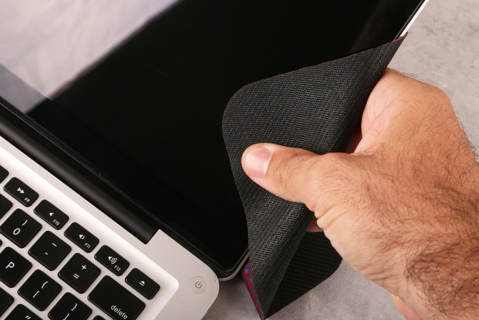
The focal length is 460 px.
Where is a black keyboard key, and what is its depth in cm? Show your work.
Position in the image: (39, 290)
Edges: (18, 289), (61, 290)
Size in pixels = √((61 − 18)² + (290 − 289)²) = 43 px
True size ≈ 2.1 cm
Distance from the camera = focal length × true size / size in pixels = 460 × 2.1 / 43 = 22.5 cm
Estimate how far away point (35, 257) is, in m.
0.231
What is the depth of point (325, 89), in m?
0.243
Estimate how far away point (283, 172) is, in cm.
24.0
